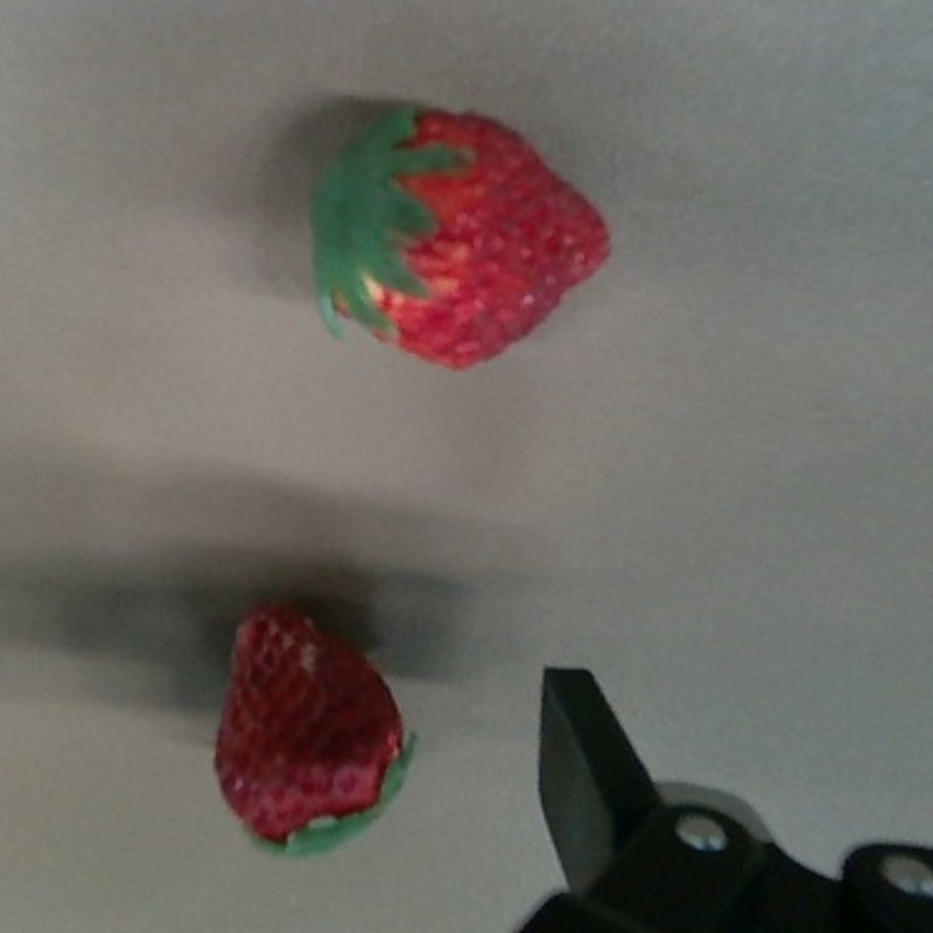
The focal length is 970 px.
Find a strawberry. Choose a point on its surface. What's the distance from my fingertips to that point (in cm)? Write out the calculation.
Where the fingertips would meet: at (266, 688), depth ≈ 16.4 cm
Strawberry: at (455, 242), depth ≈ 10.8 cm
Ahead = object depth - fingertip depth = 10.8 - 16.4 = -5.6 cm
Right of the fingertips ≈ 2.5 cm
Down from the fingertips ≈ -7.0 cm
Straight-line distance = √(ahead² + right² + down²) = √((-5.6)² + 2.5² + (-7.0)²) = 9.3 cm
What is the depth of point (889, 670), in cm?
16.6
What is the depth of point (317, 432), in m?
0.148
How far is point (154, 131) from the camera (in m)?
0.129
